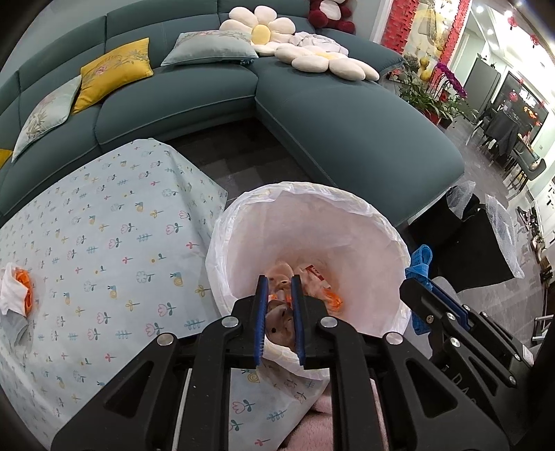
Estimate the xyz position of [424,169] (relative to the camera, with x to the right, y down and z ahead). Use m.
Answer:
(0.439, -0.168, 0.518)

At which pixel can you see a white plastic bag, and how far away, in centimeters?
(311,221), 35.7 centimeters

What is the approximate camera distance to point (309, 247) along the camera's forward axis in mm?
412

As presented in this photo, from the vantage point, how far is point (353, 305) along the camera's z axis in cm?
34.9

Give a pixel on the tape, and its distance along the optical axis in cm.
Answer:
[421, 258], 13.1 cm

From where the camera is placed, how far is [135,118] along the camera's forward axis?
58.1 cm

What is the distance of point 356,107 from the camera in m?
0.595

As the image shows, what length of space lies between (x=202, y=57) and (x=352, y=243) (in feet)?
3.063

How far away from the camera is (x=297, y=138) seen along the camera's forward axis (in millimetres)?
628

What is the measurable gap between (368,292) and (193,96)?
2.762 feet

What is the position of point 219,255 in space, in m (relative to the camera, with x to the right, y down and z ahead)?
(-0.060, 0.031, 0.211)

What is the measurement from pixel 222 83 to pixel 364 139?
0.591 m

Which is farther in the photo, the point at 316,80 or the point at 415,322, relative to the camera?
the point at 316,80

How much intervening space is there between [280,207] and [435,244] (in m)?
0.804

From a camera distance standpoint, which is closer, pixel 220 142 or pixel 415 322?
pixel 415 322

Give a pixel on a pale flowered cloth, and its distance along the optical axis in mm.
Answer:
(104, 243), 234 mm

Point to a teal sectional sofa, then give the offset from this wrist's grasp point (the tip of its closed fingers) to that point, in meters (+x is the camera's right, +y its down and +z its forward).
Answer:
(347, 132), offset (0.190, -0.292, 0.395)

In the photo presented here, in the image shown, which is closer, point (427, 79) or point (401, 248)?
point (401, 248)

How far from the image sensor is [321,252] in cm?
40.8

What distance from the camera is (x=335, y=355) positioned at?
0.200 feet

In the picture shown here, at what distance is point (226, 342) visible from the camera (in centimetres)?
7.1
